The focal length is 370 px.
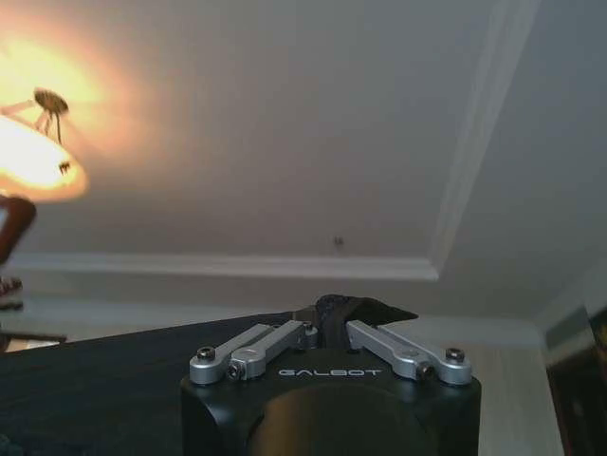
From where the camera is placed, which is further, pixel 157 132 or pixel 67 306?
pixel 67 306

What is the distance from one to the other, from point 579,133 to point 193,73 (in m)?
1.42

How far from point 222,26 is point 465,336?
9.301 ft

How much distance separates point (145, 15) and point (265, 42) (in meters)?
0.39

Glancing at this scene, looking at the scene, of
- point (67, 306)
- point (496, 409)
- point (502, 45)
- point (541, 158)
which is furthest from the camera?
point (67, 306)

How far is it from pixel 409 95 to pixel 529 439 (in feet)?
9.08

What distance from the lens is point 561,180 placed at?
1.53 m

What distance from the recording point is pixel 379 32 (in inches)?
47.16

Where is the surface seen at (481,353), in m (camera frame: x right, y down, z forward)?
(1.470, 0.990, 2.977)

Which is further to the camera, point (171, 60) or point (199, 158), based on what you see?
point (199, 158)

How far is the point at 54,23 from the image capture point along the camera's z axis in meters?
1.22

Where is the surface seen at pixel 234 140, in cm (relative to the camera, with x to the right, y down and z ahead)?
(-28.1, -39.7, 162.4)

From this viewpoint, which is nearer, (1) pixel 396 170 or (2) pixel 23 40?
(2) pixel 23 40

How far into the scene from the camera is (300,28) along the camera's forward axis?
3.939 feet

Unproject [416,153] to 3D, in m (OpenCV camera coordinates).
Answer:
(0.509, -0.336, 1.605)

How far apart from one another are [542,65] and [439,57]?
1.015 feet

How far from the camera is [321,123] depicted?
4.950ft

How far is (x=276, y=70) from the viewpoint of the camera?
1332 mm

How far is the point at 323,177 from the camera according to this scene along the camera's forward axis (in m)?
1.78

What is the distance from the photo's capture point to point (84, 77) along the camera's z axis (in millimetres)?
1374

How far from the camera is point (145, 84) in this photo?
139.6cm

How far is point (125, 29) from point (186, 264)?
5.146ft

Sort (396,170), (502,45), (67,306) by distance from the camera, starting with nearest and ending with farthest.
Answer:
(502,45) → (396,170) → (67,306)
